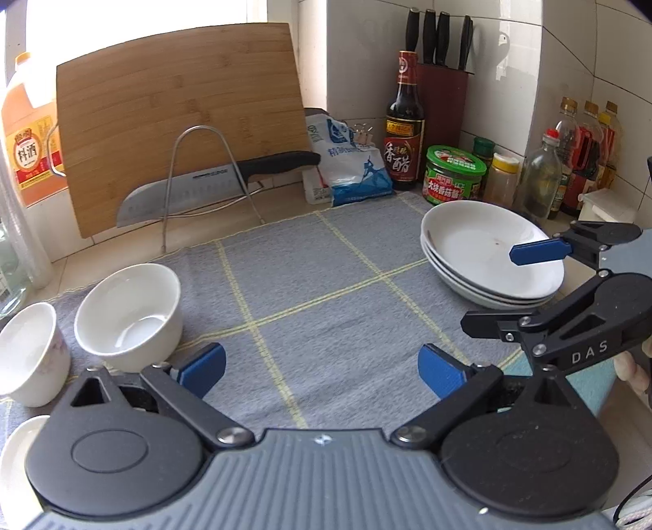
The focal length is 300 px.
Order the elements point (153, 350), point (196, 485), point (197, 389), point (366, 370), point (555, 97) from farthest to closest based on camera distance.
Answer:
1. point (555, 97)
2. point (366, 370)
3. point (153, 350)
4. point (197, 389)
5. point (196, 485)

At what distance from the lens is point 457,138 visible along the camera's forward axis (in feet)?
1.627

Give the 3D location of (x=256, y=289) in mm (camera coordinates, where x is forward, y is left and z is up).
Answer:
(313, 71, -16)

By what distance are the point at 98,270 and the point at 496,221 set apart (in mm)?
550

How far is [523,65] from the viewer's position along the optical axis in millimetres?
332

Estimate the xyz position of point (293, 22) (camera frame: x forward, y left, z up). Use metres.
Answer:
(0.422, 0.057, 0.473)

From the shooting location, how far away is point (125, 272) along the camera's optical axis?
25.2 centimetres

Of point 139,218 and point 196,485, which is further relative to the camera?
point 139,218

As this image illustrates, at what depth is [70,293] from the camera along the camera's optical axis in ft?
0.972

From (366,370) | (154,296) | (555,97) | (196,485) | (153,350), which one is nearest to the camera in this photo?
(196,485)

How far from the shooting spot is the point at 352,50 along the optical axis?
423 millimetres

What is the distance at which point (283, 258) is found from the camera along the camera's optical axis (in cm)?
35.4

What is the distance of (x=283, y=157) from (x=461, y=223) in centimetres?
25.6

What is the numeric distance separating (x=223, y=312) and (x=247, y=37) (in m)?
0.382

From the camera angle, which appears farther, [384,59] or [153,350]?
[384,59]

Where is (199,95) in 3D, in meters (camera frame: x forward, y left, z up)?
(0.329, 0.166, 0.239)

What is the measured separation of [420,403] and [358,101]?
0.502 meters

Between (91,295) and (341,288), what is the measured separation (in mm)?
256

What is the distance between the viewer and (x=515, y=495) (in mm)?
33

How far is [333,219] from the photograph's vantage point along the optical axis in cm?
42.3

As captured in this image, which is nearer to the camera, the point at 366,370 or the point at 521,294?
the point at 366,370

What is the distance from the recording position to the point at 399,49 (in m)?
0.453

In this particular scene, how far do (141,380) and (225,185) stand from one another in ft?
1.116
